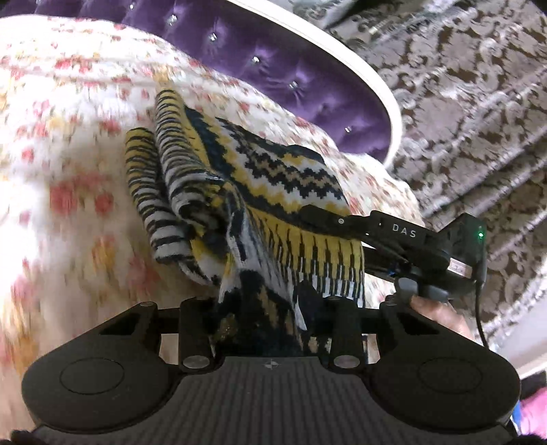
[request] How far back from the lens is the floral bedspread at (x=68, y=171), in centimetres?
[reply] About 13.7 cm.
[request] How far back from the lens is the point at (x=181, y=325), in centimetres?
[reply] About 7.8 cm.
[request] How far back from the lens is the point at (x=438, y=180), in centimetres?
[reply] About 70.1 cm.
